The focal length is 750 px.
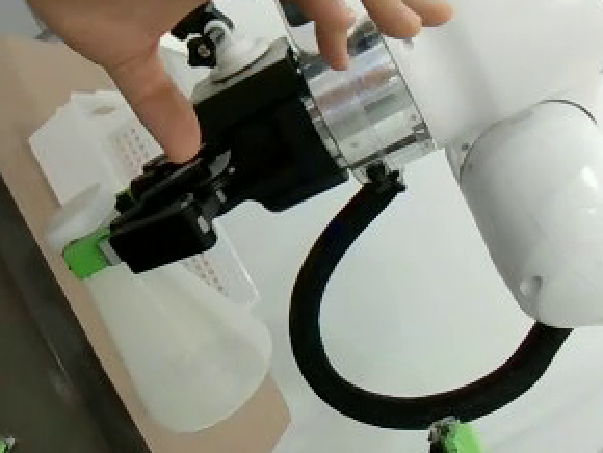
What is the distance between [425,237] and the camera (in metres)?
1.62

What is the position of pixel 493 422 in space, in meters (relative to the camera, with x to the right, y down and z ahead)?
(0.463, 0.458, 1.711)

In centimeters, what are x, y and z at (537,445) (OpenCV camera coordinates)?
(57.2, 51.4, 169.3)

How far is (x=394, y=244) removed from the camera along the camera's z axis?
1636 mm

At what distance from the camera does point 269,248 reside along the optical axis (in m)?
1.68

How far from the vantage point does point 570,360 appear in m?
1.66

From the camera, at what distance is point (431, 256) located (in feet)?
5.34

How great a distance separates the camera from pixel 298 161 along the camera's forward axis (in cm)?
40.8

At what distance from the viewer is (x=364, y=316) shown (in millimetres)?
1678

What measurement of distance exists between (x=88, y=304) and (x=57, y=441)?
0.18 meters

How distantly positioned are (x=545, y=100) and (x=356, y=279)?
128.4 cm

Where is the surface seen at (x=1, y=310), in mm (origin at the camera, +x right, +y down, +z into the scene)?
(-237, 67, 563)

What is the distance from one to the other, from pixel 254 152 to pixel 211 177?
0.090ft

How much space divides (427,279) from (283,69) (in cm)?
129.0

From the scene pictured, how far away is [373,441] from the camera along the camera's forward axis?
173.6 centimetres

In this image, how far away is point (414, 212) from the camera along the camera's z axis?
1.61m

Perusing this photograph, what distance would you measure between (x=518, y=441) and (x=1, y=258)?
1.44 metres

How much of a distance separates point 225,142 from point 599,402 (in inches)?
59.81
